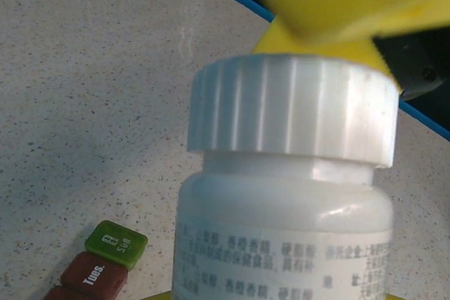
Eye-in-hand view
[request] In a NumPy image array indexed as img[row, col] with row 0 at the top, is the row index of the ribbed white cap seen at (297, 105) larger than that of the small white bottle seen at (284, 220)?
[reply] no
[request] Were the photo printed and hung upside down on a wall, which of the ribbed white cap seen at (297, 105) or the small white bottle seen at (284, 220) would be seen nearer the floor?
[reply] the ribbed white cap
